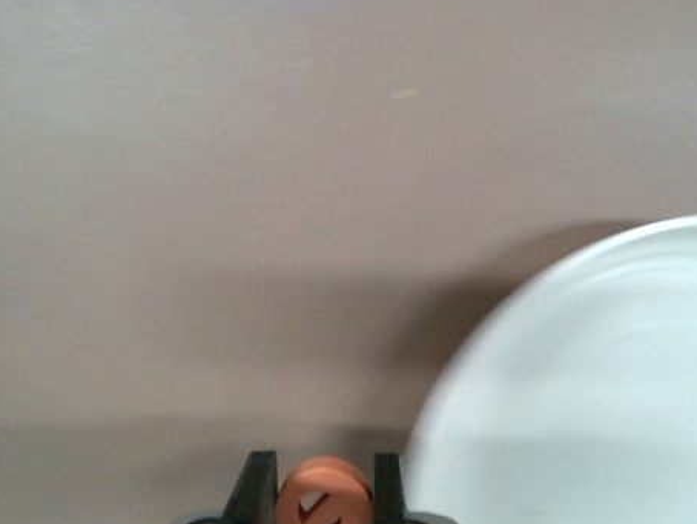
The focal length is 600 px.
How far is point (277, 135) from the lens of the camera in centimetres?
19.2

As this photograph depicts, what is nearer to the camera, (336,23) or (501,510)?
(336,23)

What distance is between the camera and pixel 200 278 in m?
0.20

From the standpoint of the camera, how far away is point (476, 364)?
0.18 meters

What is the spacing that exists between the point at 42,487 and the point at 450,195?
6.62 inches

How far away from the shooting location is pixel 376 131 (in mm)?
194

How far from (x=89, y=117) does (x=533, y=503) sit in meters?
0.20

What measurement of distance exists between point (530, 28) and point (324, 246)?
9.9 cm

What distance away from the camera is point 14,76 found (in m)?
0.18

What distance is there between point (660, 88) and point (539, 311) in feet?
0.29

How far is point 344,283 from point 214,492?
0.09 m

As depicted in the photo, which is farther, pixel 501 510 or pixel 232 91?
pixel 501 510

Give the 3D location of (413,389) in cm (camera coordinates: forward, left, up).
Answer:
(20.6, -2.3, -4.4)

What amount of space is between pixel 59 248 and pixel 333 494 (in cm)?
11.7

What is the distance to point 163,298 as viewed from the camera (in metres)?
0.20

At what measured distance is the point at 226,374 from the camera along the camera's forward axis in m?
0.20

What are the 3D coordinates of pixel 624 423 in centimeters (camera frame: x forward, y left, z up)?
(21.0, -10.0, -5.8)

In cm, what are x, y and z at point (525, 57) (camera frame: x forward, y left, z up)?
(19.5, -5.9, 6.7)

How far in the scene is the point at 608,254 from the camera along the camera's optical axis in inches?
7.23

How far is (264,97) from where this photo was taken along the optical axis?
0.19m
